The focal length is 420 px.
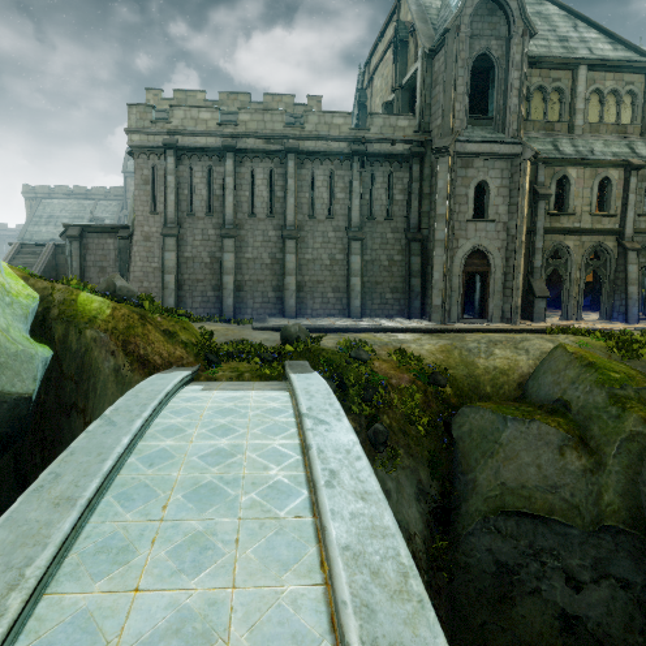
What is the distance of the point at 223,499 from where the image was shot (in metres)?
4.99

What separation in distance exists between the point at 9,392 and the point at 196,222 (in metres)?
14.7

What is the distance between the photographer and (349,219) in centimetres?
2206

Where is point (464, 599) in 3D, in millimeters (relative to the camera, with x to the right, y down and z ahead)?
(3642, 7218, 11734)

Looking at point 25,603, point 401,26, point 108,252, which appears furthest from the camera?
point 108,252

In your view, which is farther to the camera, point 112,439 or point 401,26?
point 401,26

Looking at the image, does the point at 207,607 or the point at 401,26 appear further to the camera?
the point at 401,26

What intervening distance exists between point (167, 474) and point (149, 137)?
19.8m

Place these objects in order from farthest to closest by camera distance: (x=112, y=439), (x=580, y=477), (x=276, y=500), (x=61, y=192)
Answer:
(x=61, y=192) → (x=580, y=477) → (x=112, y=439) → (x=276, y=500)

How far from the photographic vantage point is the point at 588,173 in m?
22.5

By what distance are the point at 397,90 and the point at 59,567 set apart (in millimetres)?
27749

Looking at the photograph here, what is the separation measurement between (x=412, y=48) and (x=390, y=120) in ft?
20.0

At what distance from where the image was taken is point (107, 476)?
481cm

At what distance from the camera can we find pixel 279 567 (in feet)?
13.4

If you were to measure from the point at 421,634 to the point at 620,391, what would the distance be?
10998 millimetres

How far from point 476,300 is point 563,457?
13809 mm

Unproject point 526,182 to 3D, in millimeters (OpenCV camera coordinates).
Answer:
(9891, -6918, 20858)

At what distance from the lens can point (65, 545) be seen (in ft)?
12.5

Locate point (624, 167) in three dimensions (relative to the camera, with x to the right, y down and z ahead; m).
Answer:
(15.70, -8.24, 22.69)

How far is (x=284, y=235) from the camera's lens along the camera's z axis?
2130 centimetres

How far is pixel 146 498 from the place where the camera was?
4916 millimetres

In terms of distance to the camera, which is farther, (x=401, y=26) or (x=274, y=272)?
(x=401, y=26)

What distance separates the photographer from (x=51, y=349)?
9867mm
